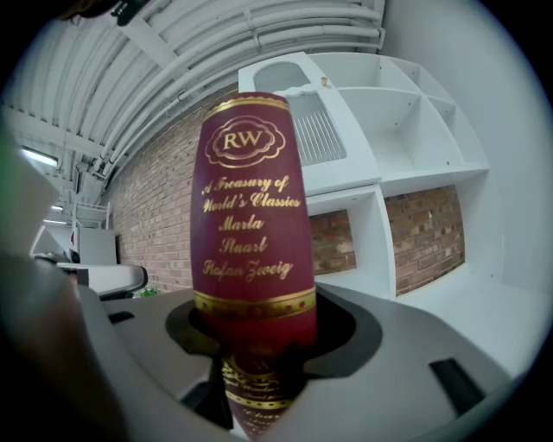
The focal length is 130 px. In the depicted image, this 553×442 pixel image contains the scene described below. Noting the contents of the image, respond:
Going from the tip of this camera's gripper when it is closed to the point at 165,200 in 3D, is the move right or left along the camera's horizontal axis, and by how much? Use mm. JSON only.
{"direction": "left", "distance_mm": 835}

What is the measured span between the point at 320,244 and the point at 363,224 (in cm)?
23.8

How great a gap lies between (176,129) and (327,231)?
1516 millimetres

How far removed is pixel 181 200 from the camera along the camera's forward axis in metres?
0.758

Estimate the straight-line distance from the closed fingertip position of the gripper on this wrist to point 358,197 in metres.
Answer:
0.275

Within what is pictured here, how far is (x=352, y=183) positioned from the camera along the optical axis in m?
0.240

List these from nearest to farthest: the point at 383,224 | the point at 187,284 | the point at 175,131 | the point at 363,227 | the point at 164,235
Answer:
the point at 383,224
the point at 363,227
the point at 187,284
the point at 164,235
the point at 175,131

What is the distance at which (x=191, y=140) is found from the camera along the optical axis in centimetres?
80.7

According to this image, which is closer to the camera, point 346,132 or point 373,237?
point 346,132

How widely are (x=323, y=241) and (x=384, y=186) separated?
13.19 inches

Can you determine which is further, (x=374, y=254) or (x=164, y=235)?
(x=164, y=235)

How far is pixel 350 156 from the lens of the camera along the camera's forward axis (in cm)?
24.0

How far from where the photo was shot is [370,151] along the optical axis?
0.229 metres

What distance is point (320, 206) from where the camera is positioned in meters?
0.322

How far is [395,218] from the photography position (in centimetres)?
46.8

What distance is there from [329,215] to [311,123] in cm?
37.6

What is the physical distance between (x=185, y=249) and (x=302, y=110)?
0.910 meters

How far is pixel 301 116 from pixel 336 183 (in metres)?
0.206

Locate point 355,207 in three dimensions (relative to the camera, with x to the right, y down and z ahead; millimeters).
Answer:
(247, -38, 372)

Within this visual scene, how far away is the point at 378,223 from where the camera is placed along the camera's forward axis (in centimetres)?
25.2

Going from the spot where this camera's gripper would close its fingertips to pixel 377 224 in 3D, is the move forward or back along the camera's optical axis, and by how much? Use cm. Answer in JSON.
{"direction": "forward", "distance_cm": 15.1}

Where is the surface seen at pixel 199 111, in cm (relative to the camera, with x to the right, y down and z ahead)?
(-67.6, -94.3, 84.5)

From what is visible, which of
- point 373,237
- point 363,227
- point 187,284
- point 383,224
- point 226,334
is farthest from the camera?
point 187,284

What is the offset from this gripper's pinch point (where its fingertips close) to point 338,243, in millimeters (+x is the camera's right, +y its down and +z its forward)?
(272, 47, 420)

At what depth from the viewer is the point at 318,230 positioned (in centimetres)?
55.1

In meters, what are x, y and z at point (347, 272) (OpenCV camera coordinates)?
(0.257, 0.191, 0.420)

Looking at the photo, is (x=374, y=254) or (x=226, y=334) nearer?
(x=226, y=334)
